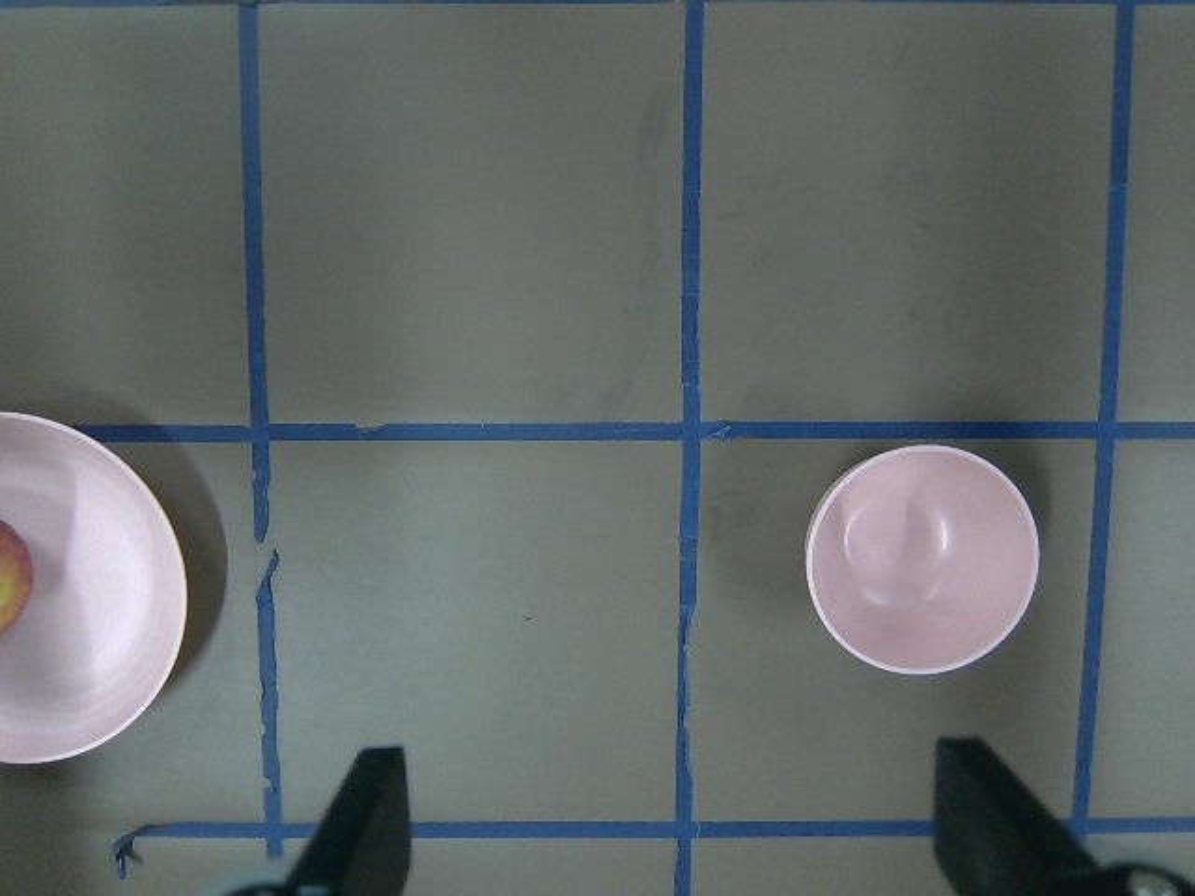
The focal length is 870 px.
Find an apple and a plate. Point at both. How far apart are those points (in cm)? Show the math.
Apple: pixel (14, 551), depth ≈ 46.1 cm
Plate: pixel (88, 654), depth ≈ 49.9 cm
Difference across the image ≈ 6.6 cm
Depth difference = 49.9 - 46.1 = 3.8 cm
Total distance = sqrt(difference across the image^2 + depth difference^2) = sqrt(6.6^2 + 3.8^2) = 7.6 cm
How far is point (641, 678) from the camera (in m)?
0.507
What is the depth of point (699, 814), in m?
0.517
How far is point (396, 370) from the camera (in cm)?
48.6
